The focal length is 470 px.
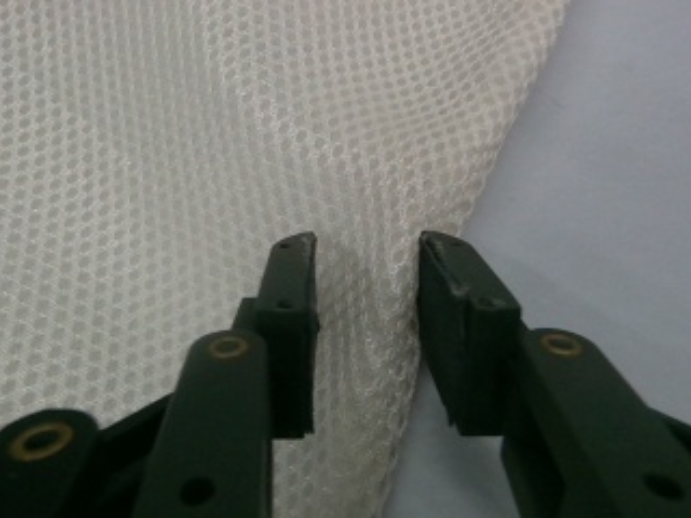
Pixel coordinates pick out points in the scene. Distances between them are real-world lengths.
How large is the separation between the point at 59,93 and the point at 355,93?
0.109m

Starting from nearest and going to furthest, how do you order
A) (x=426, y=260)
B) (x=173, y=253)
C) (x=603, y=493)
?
(x=603, y=493) < (x=426, y=260) < (x=173, y=253)

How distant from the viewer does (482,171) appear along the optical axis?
130mm

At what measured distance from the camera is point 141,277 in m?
0.138

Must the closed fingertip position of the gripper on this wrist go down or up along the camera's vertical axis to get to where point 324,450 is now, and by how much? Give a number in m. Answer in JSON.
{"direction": "down", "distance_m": 0.037}

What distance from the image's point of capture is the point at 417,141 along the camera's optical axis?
5.27 inches

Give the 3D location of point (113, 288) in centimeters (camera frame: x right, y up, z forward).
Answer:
(-6.8, -0.9, 13.6)

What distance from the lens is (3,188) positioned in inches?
6.06

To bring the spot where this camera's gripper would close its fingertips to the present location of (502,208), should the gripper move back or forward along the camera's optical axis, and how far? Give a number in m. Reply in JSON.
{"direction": "forward", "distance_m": 0.028}

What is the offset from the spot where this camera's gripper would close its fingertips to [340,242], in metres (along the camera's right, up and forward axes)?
(-0.009, 0.011, 0.019)

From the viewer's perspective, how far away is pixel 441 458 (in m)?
0.116

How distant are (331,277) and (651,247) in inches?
3.58

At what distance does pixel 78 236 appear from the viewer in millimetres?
145

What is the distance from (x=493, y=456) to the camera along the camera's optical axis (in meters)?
0.125

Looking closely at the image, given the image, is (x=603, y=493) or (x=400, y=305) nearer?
(x=603, y=493)

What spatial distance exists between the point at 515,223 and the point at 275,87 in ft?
0.292

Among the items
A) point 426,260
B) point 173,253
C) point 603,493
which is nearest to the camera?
point 603,493

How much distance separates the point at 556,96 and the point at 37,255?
171mm

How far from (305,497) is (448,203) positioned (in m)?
0.078

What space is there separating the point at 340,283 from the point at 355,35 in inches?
3.41

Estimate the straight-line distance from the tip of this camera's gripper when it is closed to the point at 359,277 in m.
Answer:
0.014

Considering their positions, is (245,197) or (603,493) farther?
(245,197)

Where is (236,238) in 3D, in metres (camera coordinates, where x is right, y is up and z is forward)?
(-0.032, 0.006, 0.140)

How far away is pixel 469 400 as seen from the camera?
7.8cm

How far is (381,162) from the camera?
13.3 cm

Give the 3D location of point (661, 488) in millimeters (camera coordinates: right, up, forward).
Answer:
(35, -25, 52)
